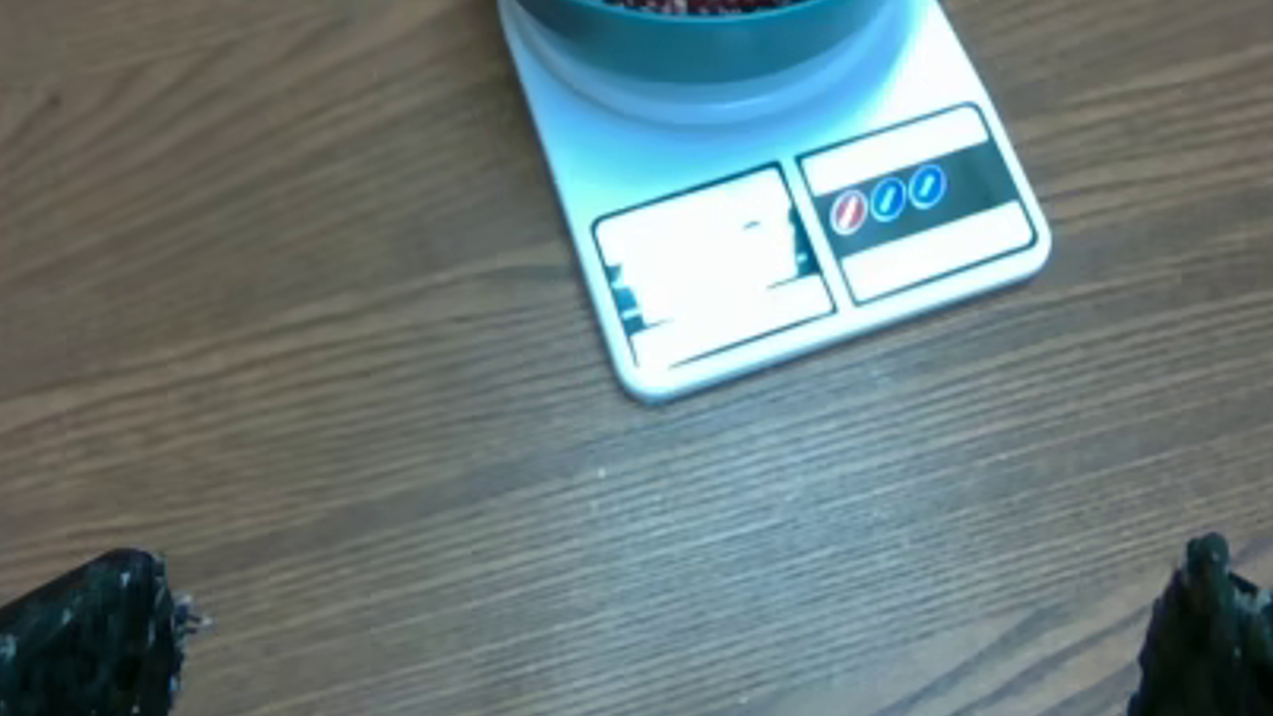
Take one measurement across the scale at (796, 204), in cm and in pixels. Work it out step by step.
Actual size ≈ 15.1 cm
Opposite edges: (561, 201), (970, 65)
Size in the image = √((970 - 561)² + (201 - 65)²) = 431 px
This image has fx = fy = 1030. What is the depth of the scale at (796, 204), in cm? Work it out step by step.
Depth = focal length · actual size / size in the image = 1030 · 15.1 / 431 = 36.1 cm
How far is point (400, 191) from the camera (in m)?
0.37
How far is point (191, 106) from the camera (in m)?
0.39
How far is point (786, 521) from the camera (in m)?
0.32
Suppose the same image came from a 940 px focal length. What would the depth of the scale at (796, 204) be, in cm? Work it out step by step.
Depth = focal length · actual size / size in the image = 940 · 15.1 / 431 = 32.9 cm
